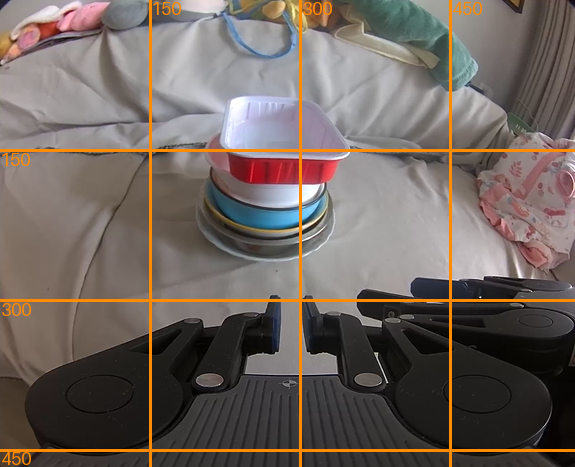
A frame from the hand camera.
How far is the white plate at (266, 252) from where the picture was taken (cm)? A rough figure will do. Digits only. 33
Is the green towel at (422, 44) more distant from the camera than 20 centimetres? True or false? True.
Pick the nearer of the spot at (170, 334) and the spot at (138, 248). spot at (170, 334)
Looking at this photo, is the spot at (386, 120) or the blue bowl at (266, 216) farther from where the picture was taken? spot at (386, 120)
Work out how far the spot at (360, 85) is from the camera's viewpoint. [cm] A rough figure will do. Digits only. 60
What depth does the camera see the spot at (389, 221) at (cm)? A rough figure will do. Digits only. 48
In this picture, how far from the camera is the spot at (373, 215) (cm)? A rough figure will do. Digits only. 49
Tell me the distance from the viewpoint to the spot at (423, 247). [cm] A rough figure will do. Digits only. 46
